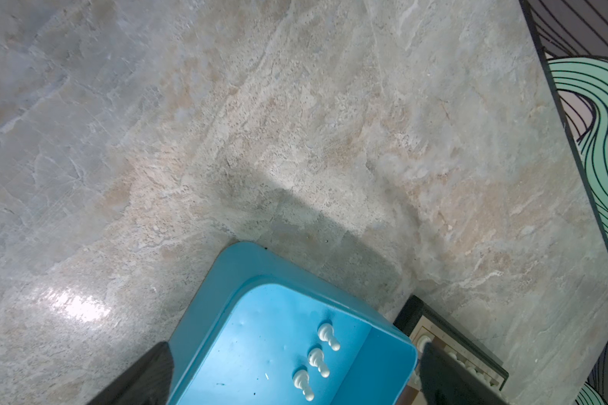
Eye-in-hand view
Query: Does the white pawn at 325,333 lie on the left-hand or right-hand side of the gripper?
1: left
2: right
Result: 2: right
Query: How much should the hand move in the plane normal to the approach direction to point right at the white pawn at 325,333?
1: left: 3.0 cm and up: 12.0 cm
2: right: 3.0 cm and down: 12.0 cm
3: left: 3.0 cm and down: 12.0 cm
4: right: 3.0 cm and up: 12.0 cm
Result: 2: right: 3.0 cm and down: 12.0 cm
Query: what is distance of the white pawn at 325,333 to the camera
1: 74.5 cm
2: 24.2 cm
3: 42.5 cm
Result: 2: 24.2 cm
